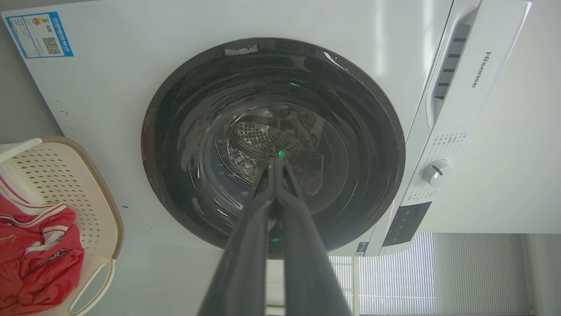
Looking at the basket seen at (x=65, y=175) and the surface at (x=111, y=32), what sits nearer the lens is the surface at (x=111, y=32).
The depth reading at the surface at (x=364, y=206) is 454 millimetres.
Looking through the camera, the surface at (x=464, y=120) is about 388 millimetres away.
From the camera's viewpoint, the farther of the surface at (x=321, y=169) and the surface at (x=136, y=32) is the surface at (x=321, y=169).
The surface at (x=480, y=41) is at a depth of 307 millimetres.
